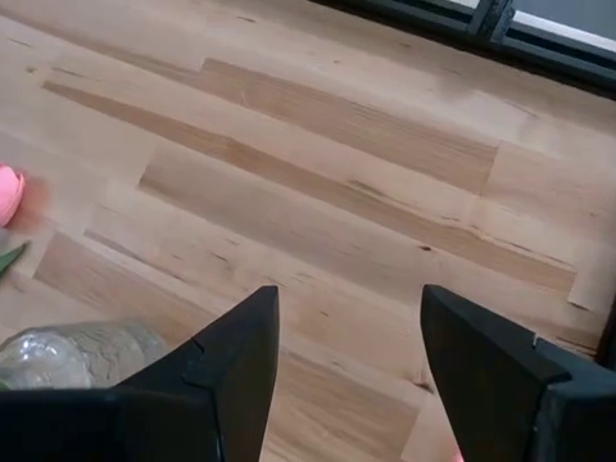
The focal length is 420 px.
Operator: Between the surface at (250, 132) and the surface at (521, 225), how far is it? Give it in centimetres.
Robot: 20.3
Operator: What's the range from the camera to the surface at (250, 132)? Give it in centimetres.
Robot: 31.1
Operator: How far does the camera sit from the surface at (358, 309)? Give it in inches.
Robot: 11.2
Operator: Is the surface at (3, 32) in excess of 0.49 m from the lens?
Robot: Nope
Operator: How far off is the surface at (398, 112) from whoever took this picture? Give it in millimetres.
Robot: 302
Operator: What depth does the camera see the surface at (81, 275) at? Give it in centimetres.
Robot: 30.8
